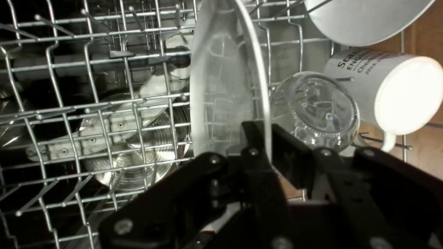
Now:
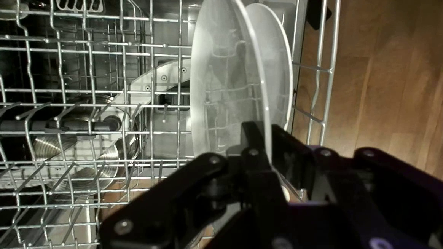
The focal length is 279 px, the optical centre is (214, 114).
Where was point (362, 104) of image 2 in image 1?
hidden
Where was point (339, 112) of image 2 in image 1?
hidden
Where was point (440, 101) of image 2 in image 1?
out of view
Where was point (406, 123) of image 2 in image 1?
out of view
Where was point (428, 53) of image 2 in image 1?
out of view
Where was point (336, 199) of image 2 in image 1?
on the gripper
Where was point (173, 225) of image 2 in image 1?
on the gripper
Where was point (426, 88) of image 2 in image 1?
out of view
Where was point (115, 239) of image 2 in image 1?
on the gripper
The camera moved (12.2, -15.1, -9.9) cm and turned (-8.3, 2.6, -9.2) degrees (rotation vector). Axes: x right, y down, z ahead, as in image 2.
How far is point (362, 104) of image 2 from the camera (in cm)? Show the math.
In image 1: hidden, so can't triangulate
Estimated depth ~ 115.7 cm
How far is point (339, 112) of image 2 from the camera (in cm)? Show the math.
In image 1: hidden, so can't triangulate
Estimated depth ~ 116.0 cm
